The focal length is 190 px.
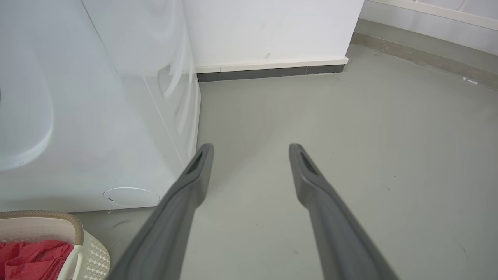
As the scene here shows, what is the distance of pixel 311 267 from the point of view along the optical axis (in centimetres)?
41.4

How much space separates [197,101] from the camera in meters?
0.750

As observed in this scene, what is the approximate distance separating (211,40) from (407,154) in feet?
2.739

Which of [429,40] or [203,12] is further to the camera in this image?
[429,40]

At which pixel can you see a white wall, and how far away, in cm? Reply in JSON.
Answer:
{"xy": [272, 27], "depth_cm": 76.9}

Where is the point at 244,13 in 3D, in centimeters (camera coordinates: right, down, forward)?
(-1.3, -47.1, 72.7)

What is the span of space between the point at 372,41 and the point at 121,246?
4.912 feet

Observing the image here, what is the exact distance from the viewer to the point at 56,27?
17.0 cm

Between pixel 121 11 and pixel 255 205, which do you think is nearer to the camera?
pixel 121 11

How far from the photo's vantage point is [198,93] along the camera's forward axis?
0.793m

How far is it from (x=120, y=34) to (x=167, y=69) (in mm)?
186

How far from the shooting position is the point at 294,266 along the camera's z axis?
0.416 meters

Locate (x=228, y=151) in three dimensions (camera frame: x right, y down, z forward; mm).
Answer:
(-65, 47, 634)

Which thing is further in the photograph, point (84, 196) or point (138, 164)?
point (84, 196)

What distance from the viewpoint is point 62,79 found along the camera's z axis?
207 millimetres

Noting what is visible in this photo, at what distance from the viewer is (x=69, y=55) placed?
190 millimetres

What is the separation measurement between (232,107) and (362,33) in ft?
3.237

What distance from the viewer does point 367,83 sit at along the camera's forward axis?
2.920 feet
